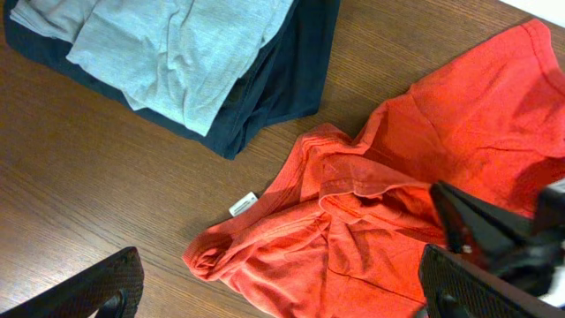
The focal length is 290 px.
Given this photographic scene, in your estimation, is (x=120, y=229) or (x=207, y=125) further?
(x=120, y=229)

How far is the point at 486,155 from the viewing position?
0.987ft

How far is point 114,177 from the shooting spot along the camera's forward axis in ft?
1.044

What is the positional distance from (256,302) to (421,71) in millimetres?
301

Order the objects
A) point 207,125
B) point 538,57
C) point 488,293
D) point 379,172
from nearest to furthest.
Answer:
1. point 488,293
2. point 207,125
3. point 379,172
4. point 538,57

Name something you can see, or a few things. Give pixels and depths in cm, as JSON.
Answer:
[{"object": "small white label", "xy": [243, 205], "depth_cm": 31.4}]

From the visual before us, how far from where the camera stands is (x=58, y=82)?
1.032 ft

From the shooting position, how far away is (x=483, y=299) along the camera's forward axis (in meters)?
0.066

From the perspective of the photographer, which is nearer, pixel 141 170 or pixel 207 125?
pixel 207 125

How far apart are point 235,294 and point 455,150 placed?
0.286 m

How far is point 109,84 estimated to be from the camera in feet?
0.819

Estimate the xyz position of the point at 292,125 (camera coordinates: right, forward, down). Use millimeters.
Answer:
(9, 309, -36)

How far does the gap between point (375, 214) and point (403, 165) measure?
0.199ft

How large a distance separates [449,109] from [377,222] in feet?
0.462

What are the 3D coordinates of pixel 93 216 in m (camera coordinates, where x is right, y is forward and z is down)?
(-0.216, 0.322, 0.065)

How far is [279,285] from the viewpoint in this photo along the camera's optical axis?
0.987 feet

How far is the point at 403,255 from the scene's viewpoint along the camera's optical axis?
1.001ft

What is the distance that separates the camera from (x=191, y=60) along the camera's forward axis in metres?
0.238
